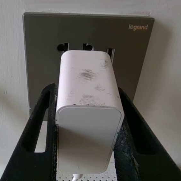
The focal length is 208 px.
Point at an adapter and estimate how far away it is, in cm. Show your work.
Position in the image: (88, 110)
Edge pixels: (56, 116), (123, 116)
Size in the image = 123 − 56 = 67 px
Actual size ≈ 3.1 cm
Distance from the camera = focal length × actual size / size in the image = 208 × 3.1 / 67 = 9.6 cm
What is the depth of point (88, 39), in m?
0.14
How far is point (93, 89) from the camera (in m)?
0.10
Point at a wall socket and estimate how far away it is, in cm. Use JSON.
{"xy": [39, 46], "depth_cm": 14.5}
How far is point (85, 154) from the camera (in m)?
0.11
